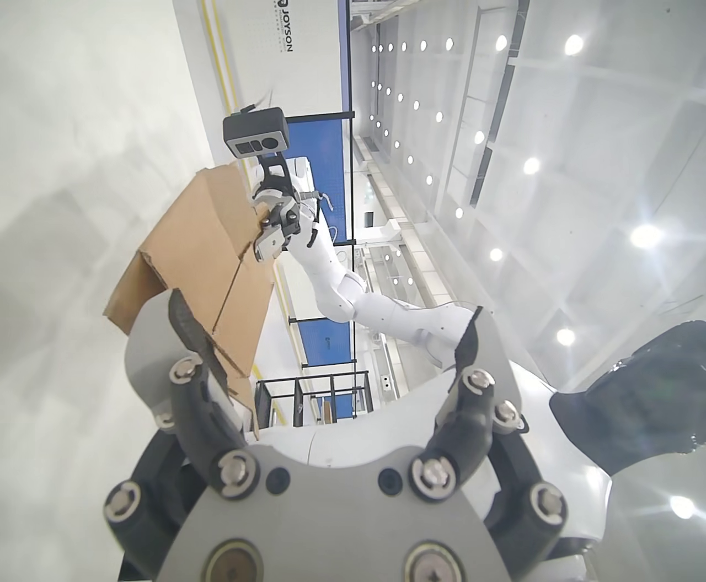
> Find the distance between the surface at (323,71) and the camera. (Unit: feet)
In this image, the depth of the surface at (323,71) is roughly 7.4 ft.
> Find the distance between the surface at (572,378) and the camera. (Unit: feet)
In this image, the depth of the surface at (572,378) is roughly 12.5 ft.
> Find the distance between the surface at (408,168) and the camera. (Unit: feet)
In this image, the depth of the surface at (408,168) is roughly 22.3 ft.
> Find the distance between the surface at (408,280) and the camera. (Unit: feet)
In this image, the depth of the surface at (408,280) is roughly 21.0 ft.
> Find the distance between the surface at (399,41) and the camera. (Unit: feet)
In this image, the depth of the surface at (399,41) is roughly 19.7 ft.
> Find the distance between the surface at (458,23) and the camera. (Unit: feet)
In this image, the depth of the surface at (458,23) is roughly 14.8 ft.
> distance from camera to the surface at (87,480)? (Unit: feet)
The surface at (87,480) appears at a camera distance of 0.7 ft.
